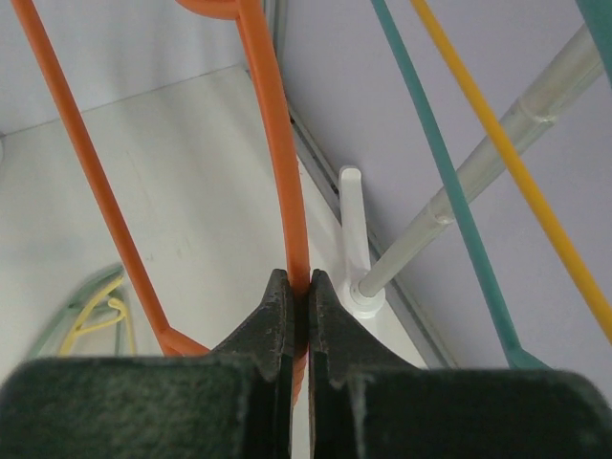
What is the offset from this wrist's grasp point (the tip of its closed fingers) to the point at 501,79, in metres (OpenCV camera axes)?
(0.157, -0.136, 0.177)

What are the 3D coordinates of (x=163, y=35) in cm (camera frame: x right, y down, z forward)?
(-19.7, -26.6, 56.5)

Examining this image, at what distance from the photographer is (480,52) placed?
33.4cm

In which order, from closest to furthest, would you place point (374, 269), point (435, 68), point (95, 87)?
point (435, 68), point (374, 269), point (95, 87)

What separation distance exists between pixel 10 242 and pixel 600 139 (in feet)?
2.024

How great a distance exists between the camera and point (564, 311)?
36.1 cm

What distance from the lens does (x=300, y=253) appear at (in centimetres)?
12.1

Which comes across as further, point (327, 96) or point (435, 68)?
point (327, 96)

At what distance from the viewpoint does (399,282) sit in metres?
0.568

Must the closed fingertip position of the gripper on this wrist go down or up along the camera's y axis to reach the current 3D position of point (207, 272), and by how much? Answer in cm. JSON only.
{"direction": "down", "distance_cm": 3.7}

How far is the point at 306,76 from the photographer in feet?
2.020

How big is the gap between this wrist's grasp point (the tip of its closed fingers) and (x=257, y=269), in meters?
0.392

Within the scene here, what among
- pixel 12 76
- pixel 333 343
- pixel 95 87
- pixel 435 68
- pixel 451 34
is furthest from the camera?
pixel 95 87

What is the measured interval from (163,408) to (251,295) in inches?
19.59

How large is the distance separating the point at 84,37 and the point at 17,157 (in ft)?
0.620

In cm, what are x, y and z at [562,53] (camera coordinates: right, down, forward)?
(11.5, -7.9, 18.2)

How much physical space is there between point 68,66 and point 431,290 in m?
0.556

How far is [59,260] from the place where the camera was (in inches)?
19.97

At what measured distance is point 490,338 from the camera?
472mm

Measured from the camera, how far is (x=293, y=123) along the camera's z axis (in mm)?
694

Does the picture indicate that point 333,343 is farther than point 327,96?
No

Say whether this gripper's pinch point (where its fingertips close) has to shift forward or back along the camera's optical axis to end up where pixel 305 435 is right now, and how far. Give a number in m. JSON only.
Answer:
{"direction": "back", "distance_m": 0.085}

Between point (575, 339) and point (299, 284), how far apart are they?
0.351m

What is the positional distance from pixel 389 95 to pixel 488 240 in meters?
0.192

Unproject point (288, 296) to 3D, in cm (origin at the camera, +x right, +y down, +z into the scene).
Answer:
(-0.5, 1.9, 11.5)

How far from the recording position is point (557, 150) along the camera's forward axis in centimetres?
30.3

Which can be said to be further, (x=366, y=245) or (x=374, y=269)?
(x=366, y=245)
